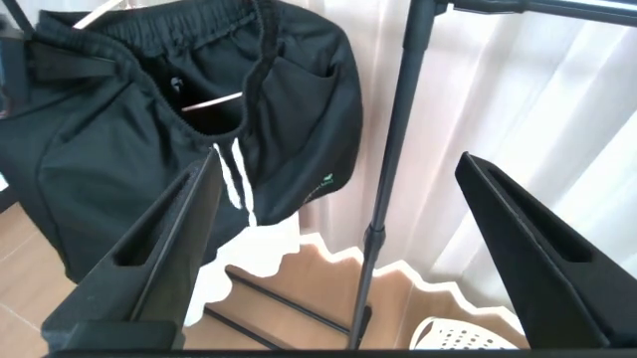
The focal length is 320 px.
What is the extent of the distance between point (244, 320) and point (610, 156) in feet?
3.54

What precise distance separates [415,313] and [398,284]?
121mm

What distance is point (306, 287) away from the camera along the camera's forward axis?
1.18 meters

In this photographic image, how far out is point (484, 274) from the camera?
1.04 m

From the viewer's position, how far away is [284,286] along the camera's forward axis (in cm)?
118.2

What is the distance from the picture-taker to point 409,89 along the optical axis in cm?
33.1

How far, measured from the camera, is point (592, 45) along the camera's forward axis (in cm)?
45.5

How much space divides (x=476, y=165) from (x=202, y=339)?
3.806 ft

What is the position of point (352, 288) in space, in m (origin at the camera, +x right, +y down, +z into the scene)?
(0.135, 0.403, 1.183)

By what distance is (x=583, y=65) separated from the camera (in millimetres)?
480

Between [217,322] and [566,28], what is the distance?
118.7 cm

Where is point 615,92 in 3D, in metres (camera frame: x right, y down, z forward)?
(0.471, -0.136, 0.497)

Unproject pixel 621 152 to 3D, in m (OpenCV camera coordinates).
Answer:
(0.555, -0.049, 0.575)

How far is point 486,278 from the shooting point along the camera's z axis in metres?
1.05

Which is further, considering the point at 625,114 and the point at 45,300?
the point at 45,300

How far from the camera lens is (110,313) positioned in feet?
0.26

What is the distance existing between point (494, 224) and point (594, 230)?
83.5 centimetres

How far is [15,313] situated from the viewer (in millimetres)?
1168

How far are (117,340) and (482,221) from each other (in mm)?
140
